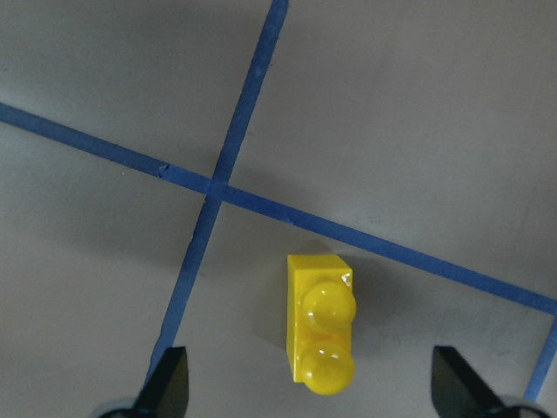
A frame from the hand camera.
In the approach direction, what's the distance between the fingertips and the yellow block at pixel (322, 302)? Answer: 3.7 centimetres
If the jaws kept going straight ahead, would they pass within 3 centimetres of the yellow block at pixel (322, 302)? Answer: yes
